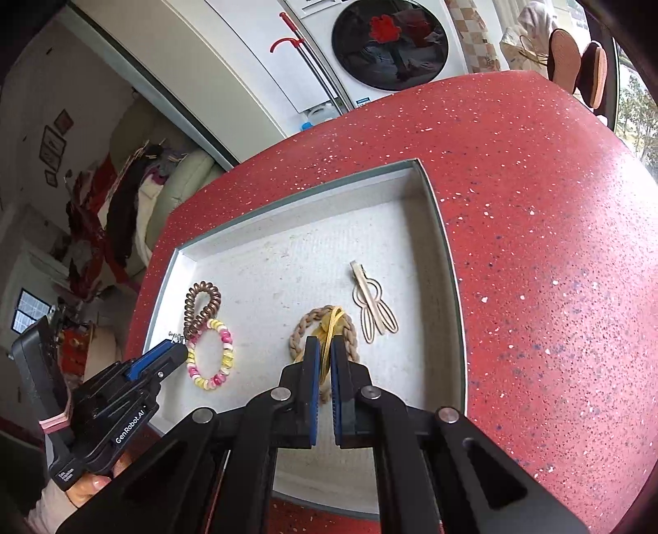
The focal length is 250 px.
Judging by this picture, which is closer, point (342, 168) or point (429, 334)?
point (429, 334)

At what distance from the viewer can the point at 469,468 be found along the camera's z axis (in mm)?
41

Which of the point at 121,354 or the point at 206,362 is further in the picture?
the point at 121,354

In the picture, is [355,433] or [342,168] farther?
[342,168]

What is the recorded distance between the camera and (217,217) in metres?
0.334

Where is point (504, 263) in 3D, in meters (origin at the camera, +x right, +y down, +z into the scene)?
(0.114, -0.011, 0.128)

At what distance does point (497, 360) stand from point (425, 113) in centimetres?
26.4

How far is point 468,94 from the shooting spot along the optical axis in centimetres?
20.9

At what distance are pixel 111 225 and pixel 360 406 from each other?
129.6 centimetres

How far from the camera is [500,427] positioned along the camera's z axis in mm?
91

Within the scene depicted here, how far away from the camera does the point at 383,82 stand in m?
0.833

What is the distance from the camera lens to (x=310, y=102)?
39.89 inches

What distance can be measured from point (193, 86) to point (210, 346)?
3.205 ft

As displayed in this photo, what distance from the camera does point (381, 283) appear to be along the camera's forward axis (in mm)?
163

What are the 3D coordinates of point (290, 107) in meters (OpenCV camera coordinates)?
(-0.150, -0.836, 1.008)

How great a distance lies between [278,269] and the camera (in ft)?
0.705

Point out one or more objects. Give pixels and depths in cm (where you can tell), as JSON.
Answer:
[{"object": "grey tray", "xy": [445, 256], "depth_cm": 12.0}, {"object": "gold hair clip", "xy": [372, 304], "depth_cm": 15.7}, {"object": "braided tan ring", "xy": [300, 333]}, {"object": "red speckled table", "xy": [535, 206]}]

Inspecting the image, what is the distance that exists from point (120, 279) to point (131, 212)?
39.9 centimetres
